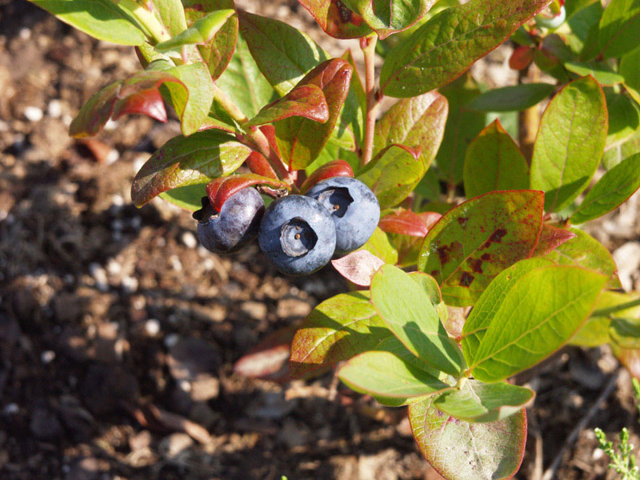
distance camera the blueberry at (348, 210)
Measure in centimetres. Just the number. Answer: 17
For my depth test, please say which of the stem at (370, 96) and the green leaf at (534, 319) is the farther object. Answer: stem
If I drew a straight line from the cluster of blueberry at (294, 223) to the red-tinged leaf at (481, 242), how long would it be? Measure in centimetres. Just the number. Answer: 4
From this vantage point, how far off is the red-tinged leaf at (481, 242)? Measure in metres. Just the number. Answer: 0.19
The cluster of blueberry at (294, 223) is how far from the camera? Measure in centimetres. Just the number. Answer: 17
